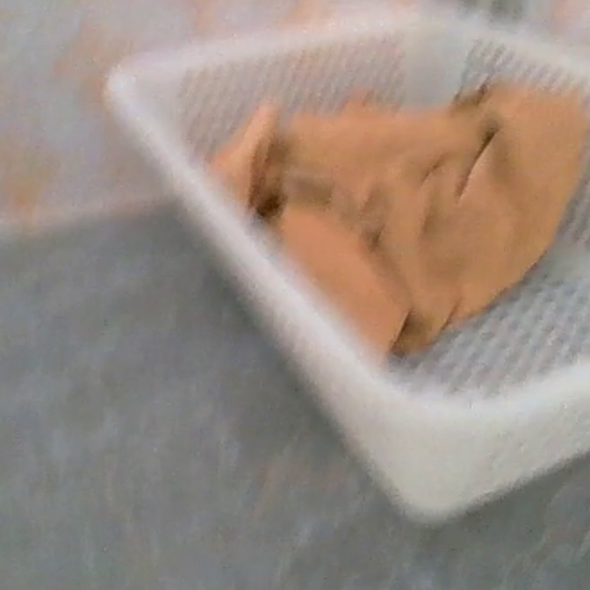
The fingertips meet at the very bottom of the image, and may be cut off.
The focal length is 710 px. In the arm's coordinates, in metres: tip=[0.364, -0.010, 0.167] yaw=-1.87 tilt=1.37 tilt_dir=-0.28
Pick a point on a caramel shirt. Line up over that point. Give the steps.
Caramel shirt: pixel (418, 225)
Spot straight below the gripper: below the image
Offset right in the image ~ 0.064 m
Offset up in the image ~ 0.269 m
Image right, in the arm's axes = (cos(yaw), sin(yaw)) = (cos(-1.87), sin(-1.87)) = (-0.295, -0.956)
Image up, in the arm's axes = (-sin(yaw), cos(yaw)) = (0.956, -0.295)
Move = offset right * image right + offset up * image up = 0.064 * (-0.295, -0.956) + 0.269 * (0.956, -0.295) = (0.238, -0.141) m
Goal = tip + move = (0.364, -0.010) + (0.238, -0.141) = (0.602, -0.151) m
Distance to move = sqrt(0.238**2 + (-0.141)**2) = 0.277 m
Lined up already (within 0.02 m)? 0.277 >= 0.02, so no
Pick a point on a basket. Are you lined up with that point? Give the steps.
Basket: pixel (544, 414)
Spot straight below the gripper: below the image
Offset right in the image ~ 0.071 m
Offset up in the image ~ 0.091 m
Image right, in the arm's axes = (cos(yaw), sin(yaw)) = (cos(-1.87), sin(-1.87)) = (-0.295, -0.956)
Image up, in the arm's axes = (-sin(yaw), cos(yaw)) = (0.956, -0.295)
Move = offset right * image right + offset up * image up = 0.071 * (-0.295, -0.956) + 0.091 * (0.956, -0.295) = (0.066, -0.095) m
Goal = tip + move = (0.364, -0.010) + (0.066, -0.095) = (0.430, -0.105) m
Distance to move = sqrt(0.066**2 + (-0.095)**2) = 0.116 m
Lined up (within 0.02 m)? 0.116 >= 0.02, so no
